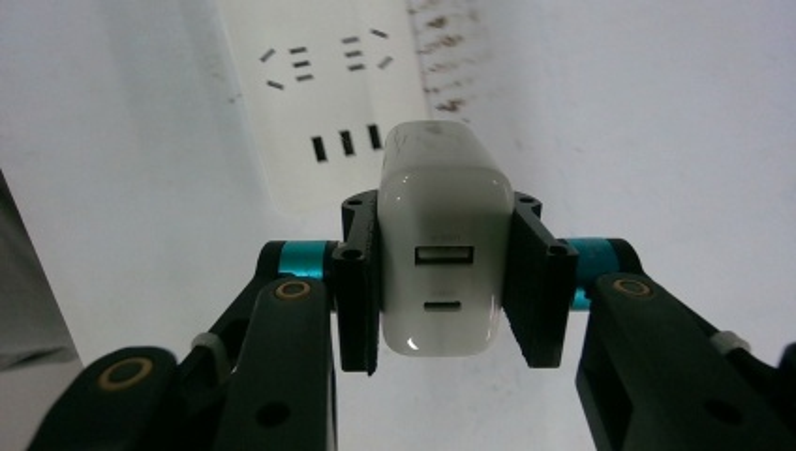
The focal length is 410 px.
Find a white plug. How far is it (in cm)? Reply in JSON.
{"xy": [445, 194], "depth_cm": 9.1}
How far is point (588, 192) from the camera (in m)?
0.256
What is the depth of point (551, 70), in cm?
23.9
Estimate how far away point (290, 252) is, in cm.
9.0
